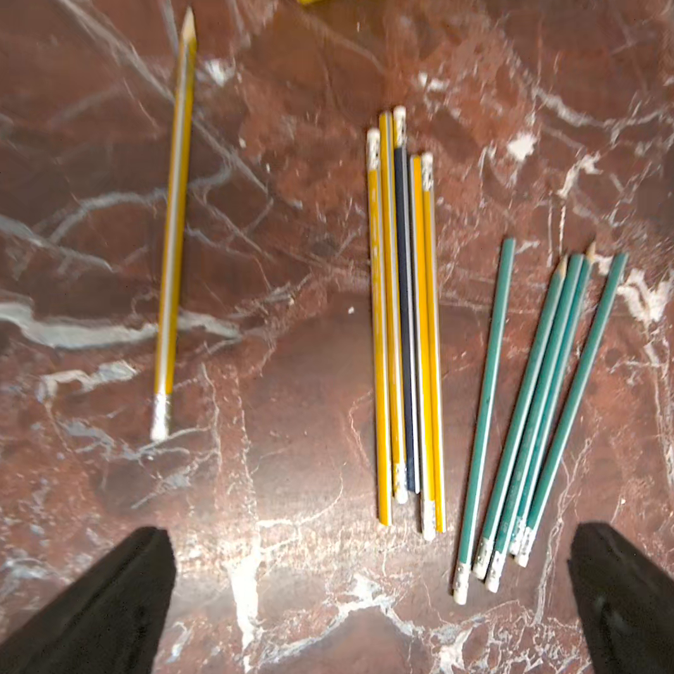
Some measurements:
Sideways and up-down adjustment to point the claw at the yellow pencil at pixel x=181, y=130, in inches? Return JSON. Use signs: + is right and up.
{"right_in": -3.4, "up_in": 2.7}
